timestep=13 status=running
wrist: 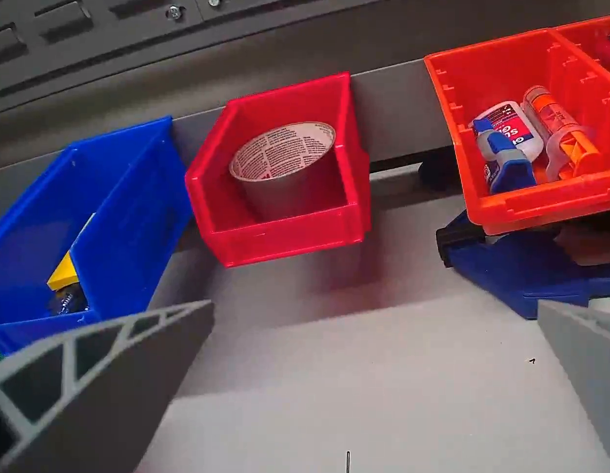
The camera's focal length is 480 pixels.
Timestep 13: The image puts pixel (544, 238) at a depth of 34.1 centimeters.
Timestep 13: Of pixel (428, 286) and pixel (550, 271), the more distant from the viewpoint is pixel (428, 286).
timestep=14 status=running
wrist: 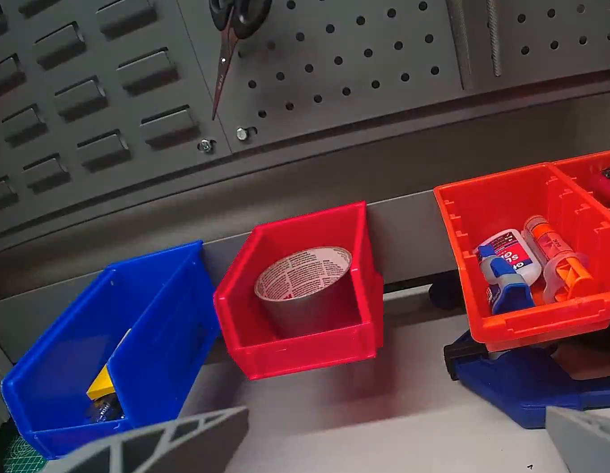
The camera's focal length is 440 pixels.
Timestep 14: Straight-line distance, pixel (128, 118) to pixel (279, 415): 30.6 centimeters.
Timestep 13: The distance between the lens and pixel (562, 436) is 25.4 centimeters.
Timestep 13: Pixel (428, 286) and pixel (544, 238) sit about 9.9 centimeters from each other.
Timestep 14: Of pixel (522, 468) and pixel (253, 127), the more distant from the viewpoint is pixel (253, 127).
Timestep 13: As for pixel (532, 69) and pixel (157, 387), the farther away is pixel (532, 69).
